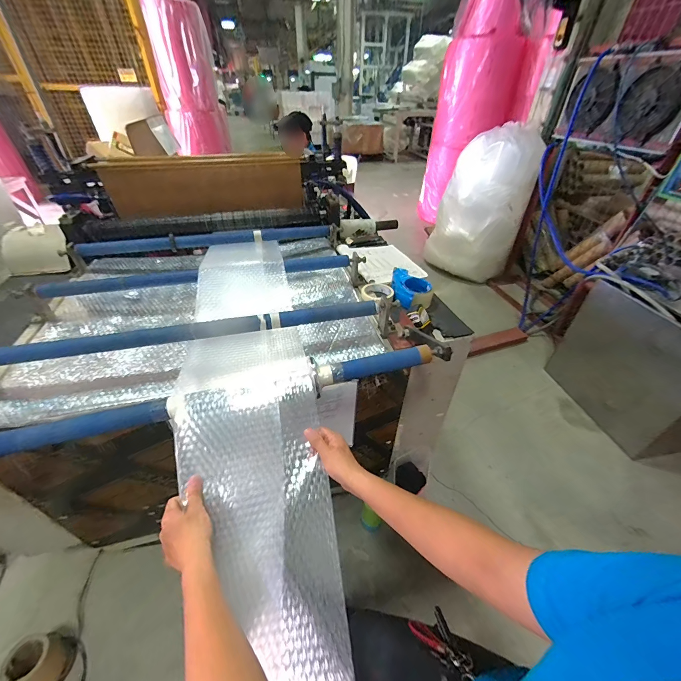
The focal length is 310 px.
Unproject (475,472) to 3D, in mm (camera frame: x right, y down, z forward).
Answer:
(557, 545, 1285)

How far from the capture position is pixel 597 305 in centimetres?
144.0

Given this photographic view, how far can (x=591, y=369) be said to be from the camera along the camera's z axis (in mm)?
1624

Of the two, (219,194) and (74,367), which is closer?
(74,367)

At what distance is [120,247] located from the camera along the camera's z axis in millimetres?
1006

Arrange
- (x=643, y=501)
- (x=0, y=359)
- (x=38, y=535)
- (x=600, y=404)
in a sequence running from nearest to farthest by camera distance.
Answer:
1. (x=0, y=359)
2. (x=38, y=535)
3. (x=643, y=501)
4. (x=600, y=404)

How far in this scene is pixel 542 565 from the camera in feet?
0.953

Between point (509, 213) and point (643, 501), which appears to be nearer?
point (643, 501)

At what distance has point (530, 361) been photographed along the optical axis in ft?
6.127

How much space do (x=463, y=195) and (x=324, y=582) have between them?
2420 millimetres

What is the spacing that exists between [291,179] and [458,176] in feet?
5.106

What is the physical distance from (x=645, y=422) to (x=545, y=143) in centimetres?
183.4

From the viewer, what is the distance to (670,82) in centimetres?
133.7

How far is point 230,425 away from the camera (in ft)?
1.682

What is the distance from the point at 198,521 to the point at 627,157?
2.383 meters

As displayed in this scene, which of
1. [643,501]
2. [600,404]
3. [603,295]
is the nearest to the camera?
[643,501]

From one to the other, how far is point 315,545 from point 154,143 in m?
2.527

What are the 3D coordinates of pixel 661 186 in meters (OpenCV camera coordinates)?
(1.444, -0.692, 1.399)

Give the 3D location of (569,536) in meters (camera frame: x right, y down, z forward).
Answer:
(0.900, 0.772, 1.225)

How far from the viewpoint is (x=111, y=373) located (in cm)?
68.2

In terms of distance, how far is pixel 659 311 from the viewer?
3.918ft

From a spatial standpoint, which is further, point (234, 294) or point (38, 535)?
point (38, 535)

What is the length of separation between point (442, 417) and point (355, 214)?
96.1 centimetres
